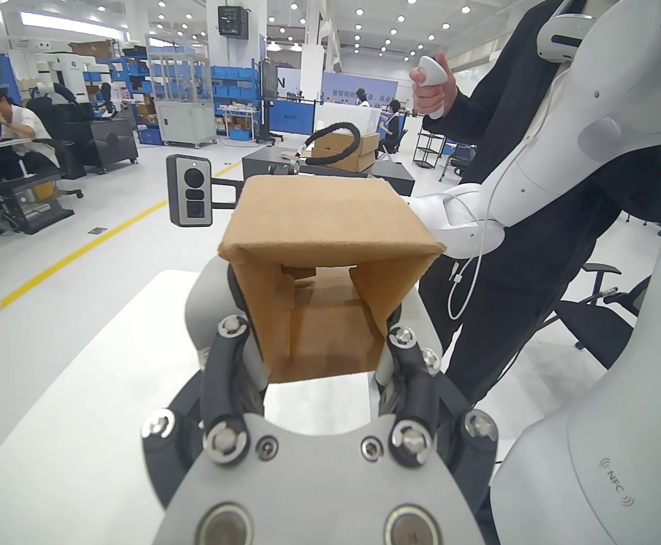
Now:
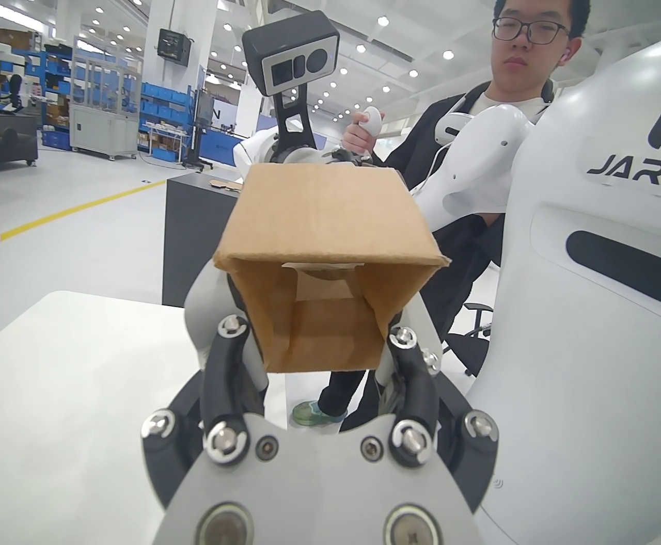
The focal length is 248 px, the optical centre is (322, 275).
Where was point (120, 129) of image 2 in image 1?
[199, 117]
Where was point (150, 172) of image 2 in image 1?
[229, 154]
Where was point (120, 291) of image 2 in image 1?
hidden
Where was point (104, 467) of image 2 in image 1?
hidden
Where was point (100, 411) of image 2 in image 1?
hidden
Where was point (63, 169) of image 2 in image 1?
[160, 162]
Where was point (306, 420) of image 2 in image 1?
hidden
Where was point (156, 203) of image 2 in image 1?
hidden
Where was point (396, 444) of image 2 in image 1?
on the gripper
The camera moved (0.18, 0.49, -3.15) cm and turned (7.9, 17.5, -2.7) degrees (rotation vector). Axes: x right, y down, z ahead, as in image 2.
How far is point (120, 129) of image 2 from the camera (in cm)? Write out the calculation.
Match in image 1: (199, 117)
Lens distortion: too large to triangulate
Depth by eye ≈ 415.5 cm
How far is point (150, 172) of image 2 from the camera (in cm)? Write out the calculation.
Match in image 1: (229, 154)
Lens distortion: too large to triangulate
Depth by eye ≈ 432.0 cm
